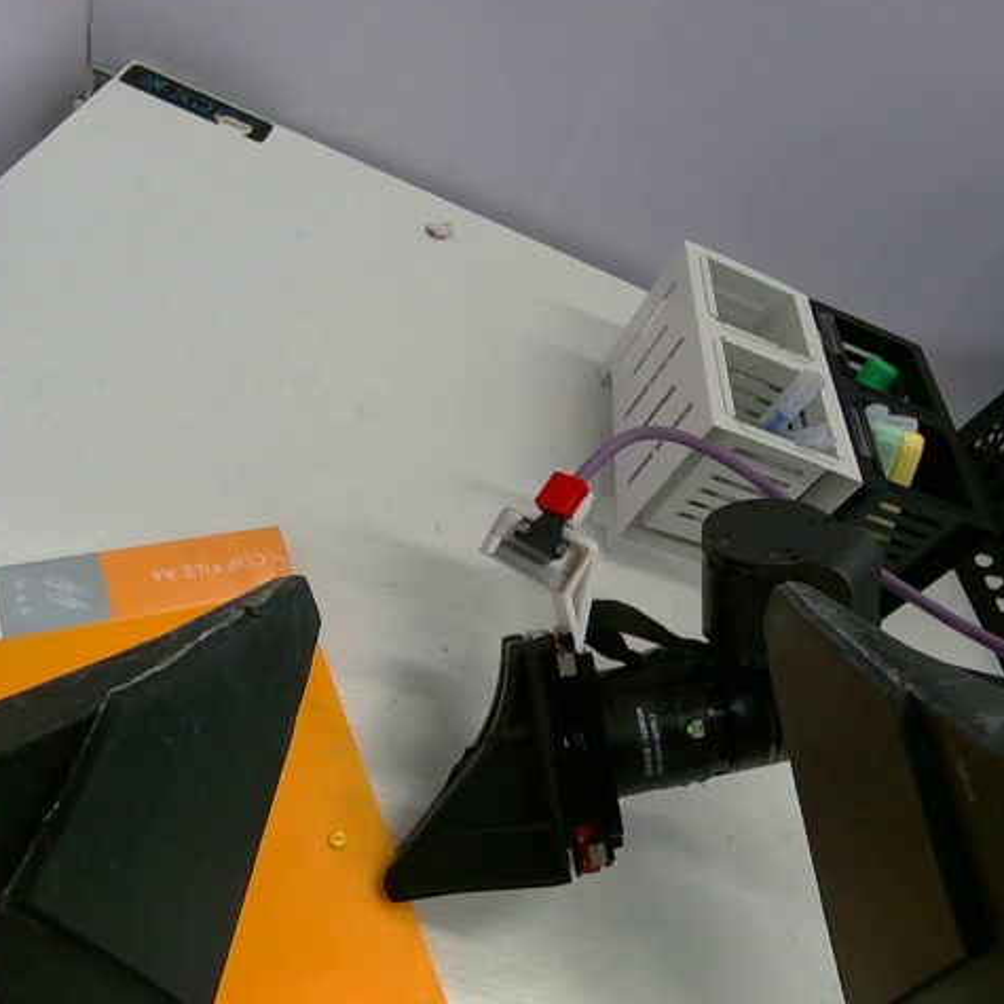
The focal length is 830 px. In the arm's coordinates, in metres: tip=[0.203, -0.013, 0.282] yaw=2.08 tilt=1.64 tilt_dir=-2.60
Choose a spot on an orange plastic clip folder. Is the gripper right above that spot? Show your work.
Orange plastic clip folder: at (322, 935)
Spot straight below the gripper: (256, 967)
Error right in the picture ≈ 0.023 m
Error up in the picture ≈ 0.015 m
Picture right, in the arm's axes = (cos(yaw), sin(yaw)) = (cos(2.08), sin(2.08)) = (-0.487, 0.873)
Picture up, in the arm's axes = (-sin(yaw), cos(yaw)) = (-0.873, -0.487)
Move = error right * picture right + error up * picture up = 0.023 * (-0.487, 0.873) + 0.015 * (-0.873, -0.487) = (-0.024, 0.013) m
Target = tip + move = (0.203, -0.013) + (-0.024, 0.013) = (0.179, 0.000) m
Length of the move = sqrt((-0.024)^2 + 0.013^2) = 0.027 m
Lined up (within 0.02 m)? 0.027 >= 0.02, so no
